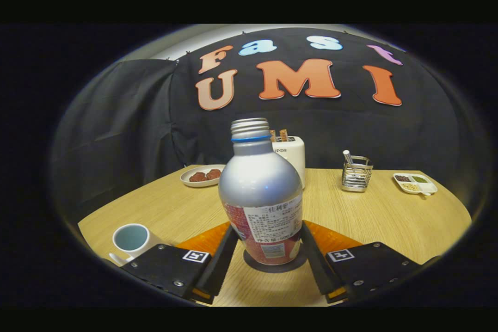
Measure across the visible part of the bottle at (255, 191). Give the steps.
Physical span ≈ 6.1 cm
Endpoints: (218, 191), (302, 191)
Span in the image = 302 - 218 = 84 px
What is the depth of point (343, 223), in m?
0.268
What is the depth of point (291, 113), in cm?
62.2
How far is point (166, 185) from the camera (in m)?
0.536
